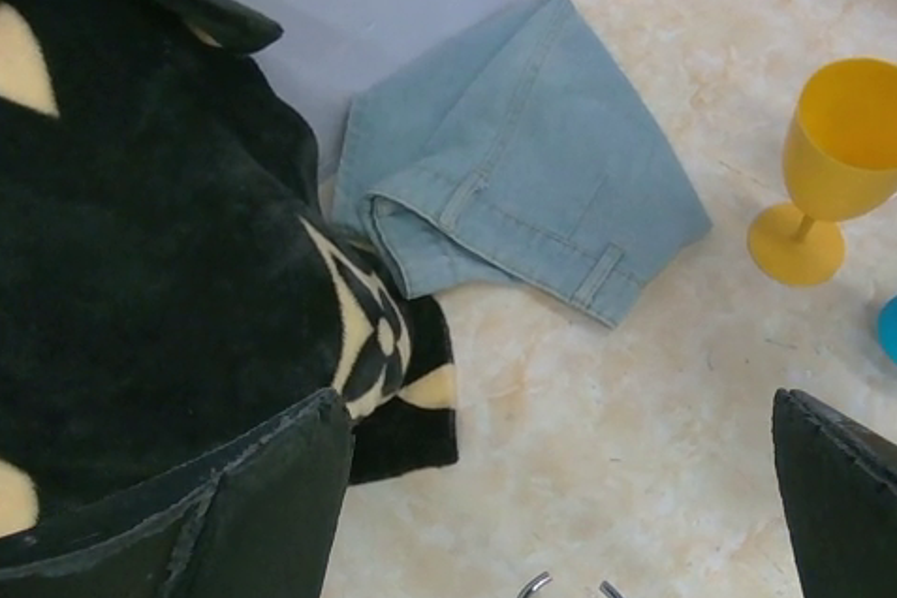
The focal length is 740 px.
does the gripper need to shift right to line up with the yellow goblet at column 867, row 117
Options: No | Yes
Yes

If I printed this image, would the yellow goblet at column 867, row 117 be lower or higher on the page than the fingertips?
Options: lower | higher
higher

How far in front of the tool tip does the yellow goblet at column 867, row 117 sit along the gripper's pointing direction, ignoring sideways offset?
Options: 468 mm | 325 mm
325 mm

